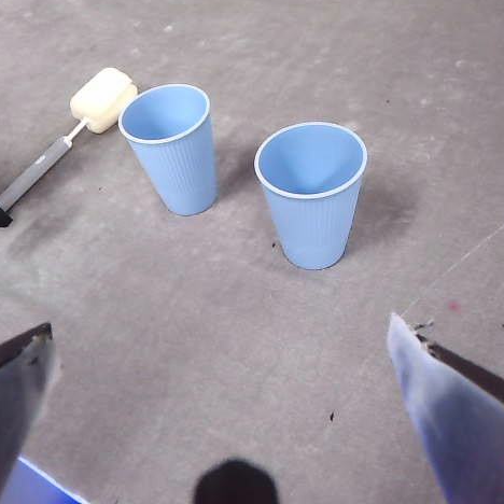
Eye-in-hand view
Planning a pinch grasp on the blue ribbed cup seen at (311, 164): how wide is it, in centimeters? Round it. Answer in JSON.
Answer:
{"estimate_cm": 7}
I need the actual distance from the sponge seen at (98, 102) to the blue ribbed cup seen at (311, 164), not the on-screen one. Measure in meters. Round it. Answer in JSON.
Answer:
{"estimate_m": 0.29}
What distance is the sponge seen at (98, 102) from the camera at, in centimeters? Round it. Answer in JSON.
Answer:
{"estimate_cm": 57}
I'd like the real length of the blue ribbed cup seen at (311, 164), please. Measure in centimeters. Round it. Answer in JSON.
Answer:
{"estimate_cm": 12}
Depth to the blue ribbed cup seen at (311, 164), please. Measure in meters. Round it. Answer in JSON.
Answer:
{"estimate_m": 0.41}
